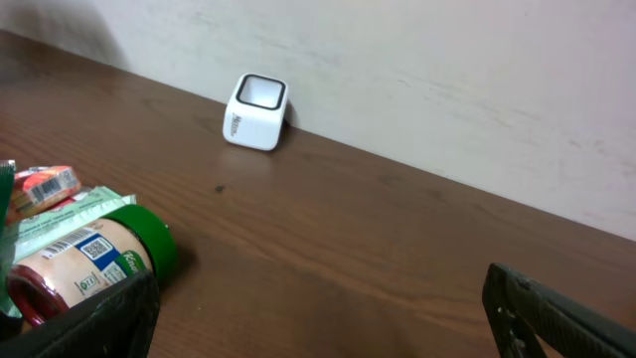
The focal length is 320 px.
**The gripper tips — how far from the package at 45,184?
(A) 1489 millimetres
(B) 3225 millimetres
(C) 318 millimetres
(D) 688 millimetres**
C

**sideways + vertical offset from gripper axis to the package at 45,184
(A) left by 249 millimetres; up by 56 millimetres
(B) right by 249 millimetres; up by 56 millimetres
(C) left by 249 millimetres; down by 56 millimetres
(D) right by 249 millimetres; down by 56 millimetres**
C

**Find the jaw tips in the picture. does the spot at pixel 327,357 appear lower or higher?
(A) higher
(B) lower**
B

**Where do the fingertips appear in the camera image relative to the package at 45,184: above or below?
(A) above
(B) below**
B

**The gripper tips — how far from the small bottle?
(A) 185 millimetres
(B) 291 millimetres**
A

